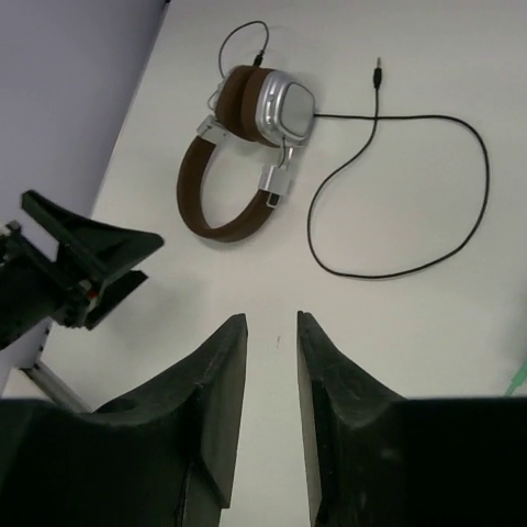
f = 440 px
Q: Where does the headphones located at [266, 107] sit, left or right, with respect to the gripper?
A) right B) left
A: B
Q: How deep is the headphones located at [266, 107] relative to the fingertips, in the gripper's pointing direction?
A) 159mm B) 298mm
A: B
